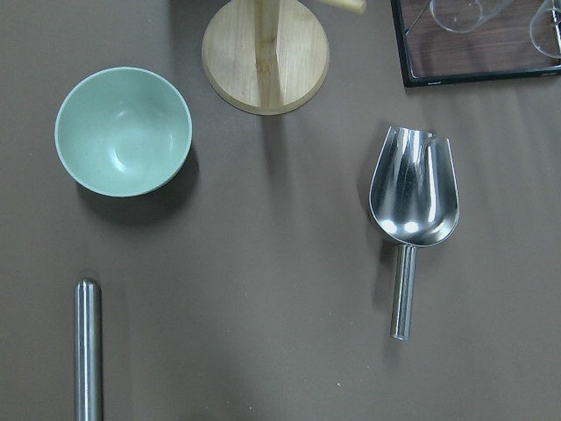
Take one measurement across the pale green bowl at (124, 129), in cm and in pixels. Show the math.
Real span ≈ 13.4 cm
Edges: (54, 132), (191, 132)
Span in the image = 191 − 54 = 137 px
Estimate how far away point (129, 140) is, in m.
0.455
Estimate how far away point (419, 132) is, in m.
0.472
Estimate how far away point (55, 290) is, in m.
0.434
